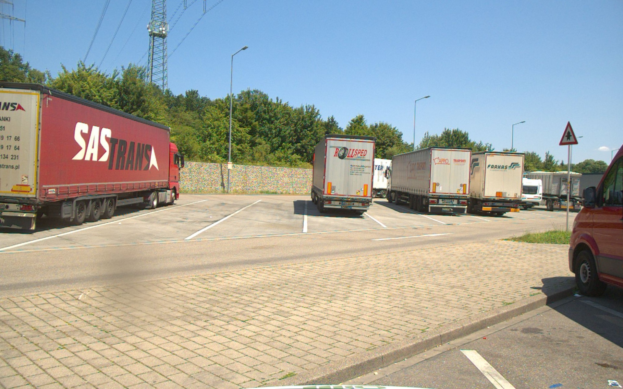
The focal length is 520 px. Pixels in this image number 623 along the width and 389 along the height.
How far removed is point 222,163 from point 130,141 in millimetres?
27842

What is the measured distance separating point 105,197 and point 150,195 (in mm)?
5790

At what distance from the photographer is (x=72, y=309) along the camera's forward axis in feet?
19.1

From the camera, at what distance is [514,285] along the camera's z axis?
8205 mm

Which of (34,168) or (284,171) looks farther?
(284,171)

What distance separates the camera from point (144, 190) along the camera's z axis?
24.3 metres

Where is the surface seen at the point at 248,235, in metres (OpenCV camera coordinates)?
(-2.24, 1.37, 17.21)

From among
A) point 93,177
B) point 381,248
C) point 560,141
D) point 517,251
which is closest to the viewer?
point 517,251

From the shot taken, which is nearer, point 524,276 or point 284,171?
point 524,276

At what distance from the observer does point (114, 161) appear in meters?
20.1

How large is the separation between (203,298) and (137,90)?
41.7 metres

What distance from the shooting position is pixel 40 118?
47.5 ft

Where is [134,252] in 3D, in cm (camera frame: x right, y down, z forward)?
(-418, 134, 1200)

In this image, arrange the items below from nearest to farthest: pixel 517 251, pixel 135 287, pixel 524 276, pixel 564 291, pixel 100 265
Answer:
pixel 135 287
pixel 564 291
pixel 524 276
pixel 100 265
pixel 517 251

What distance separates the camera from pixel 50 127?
49.5 ft

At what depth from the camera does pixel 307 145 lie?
198ft

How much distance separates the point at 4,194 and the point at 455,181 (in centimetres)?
2452

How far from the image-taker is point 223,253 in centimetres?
1214

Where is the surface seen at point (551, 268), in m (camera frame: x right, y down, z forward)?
(4.47, 1.40, 9.99)

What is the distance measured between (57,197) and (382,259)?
10.5 meters

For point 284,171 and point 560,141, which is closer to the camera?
point 560,141

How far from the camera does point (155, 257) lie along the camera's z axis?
11.1 m

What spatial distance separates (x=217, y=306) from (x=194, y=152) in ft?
144
